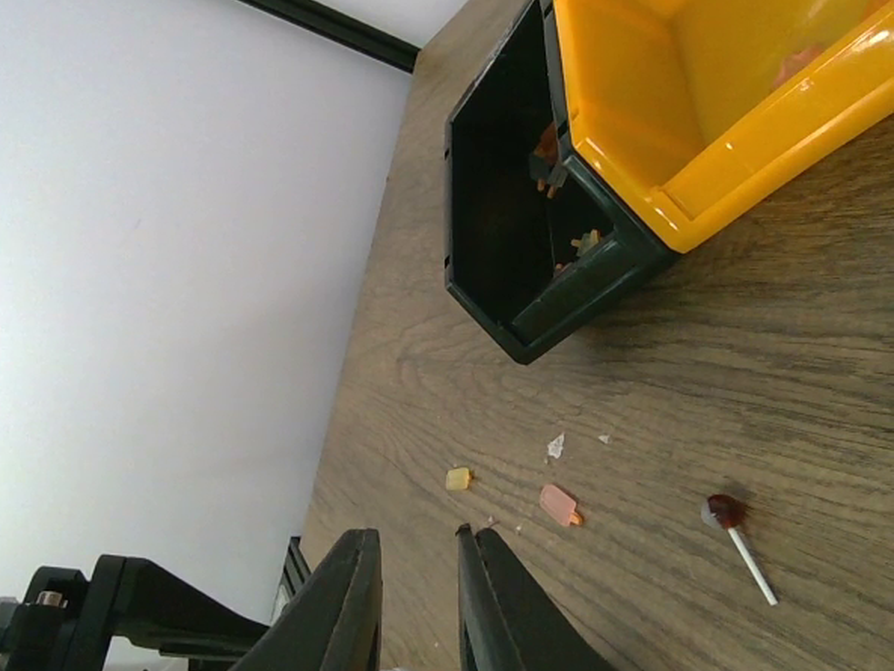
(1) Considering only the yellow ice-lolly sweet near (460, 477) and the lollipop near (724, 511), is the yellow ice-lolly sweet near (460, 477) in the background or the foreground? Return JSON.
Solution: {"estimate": "the background"}
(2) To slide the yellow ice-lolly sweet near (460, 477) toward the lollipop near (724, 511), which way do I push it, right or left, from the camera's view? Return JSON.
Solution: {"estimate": "right"}
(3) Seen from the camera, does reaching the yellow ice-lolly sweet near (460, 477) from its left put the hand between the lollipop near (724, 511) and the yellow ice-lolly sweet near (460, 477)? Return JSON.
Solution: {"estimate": "no"}
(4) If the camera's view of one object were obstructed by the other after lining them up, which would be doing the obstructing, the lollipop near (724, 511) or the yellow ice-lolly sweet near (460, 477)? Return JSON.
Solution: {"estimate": "the lollipop"}
